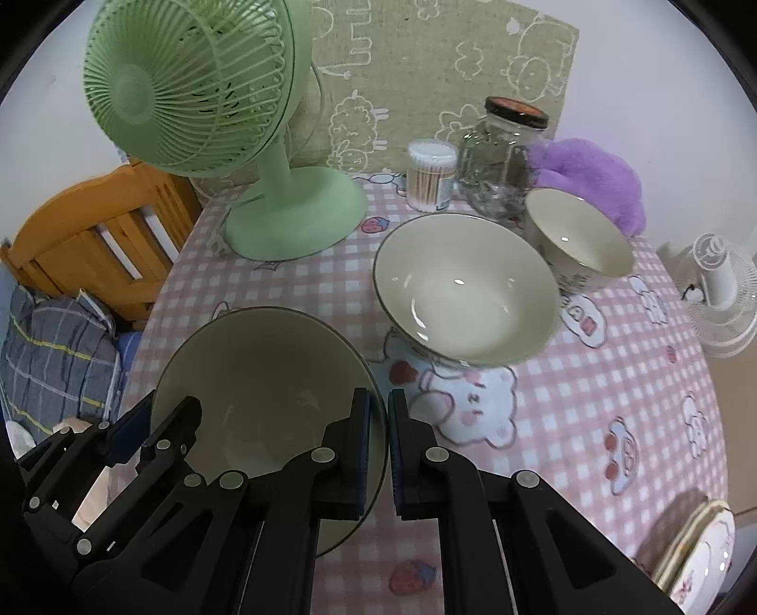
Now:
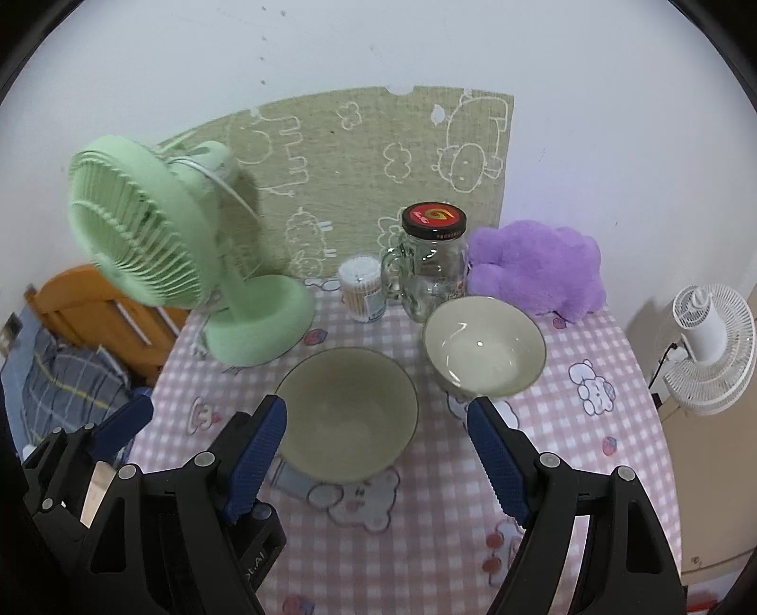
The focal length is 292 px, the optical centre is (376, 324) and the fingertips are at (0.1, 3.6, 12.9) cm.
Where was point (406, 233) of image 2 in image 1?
[495, 116]
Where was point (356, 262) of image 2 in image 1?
[425, 146]
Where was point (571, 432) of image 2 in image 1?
[643, 336]
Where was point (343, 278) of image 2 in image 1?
[416, 158]
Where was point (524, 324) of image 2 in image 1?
[606, 223]
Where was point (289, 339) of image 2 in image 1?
[344, 226]
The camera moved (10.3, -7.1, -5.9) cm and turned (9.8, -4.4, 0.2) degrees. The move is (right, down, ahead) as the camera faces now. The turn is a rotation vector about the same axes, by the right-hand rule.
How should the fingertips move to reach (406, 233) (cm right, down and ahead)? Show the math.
Match in image 1: (495, 116)
Lens distortion: too large to triangulate
Estimated depth ~ 29.9 cm
Right of the camera ~ 3.3 cm
Down from the camera ~ -9.7 cm
From the fingertips = (right, down, depth) - fingertips = (3.3, -9.7, 29.9) - (0.1, 3.6, 12.9) = (3.2, -13.3, 17.0) cm
If I closed now, would that point be between the fingertips? no
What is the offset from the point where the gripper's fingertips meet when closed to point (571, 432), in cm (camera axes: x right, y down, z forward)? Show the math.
Match in image 1: (643, 336)
Lens distortion: too large to triangulate
Estimated depth ~ 25.5 cm
Right of the camera ~ 21.8 cm
Down from the camera ~ 12.0 cm
From the fingertips = (right, down, depth) - fingertips = (21.8, 12.0, 25.5) - (0.1, 3.6, 12.9) = (21.7, 8.4, 12.6) cm
If I closed now, would that point be between the fingertips? no
